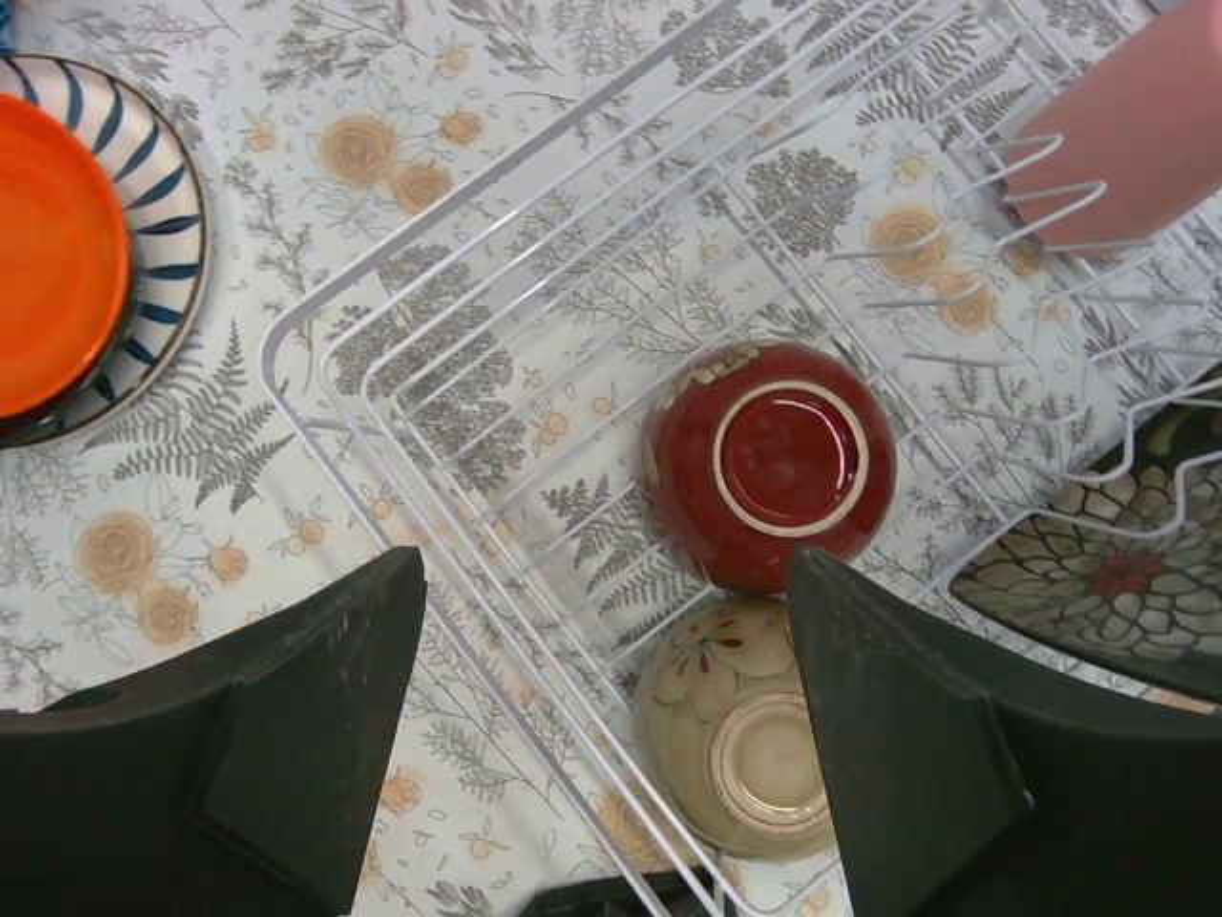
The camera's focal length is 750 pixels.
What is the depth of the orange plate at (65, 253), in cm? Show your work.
Actual size ≈ 12.6 cm
Opposite edges: (65, 128), (65, 390)
Apparent size = 390 - 128 = 262 px
Depth = focal length · actual size / apparent size = 750 · 12.6 / 262 = 36.1 cm
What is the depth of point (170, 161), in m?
0.380
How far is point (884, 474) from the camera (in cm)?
29.5
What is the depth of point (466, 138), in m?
0.389
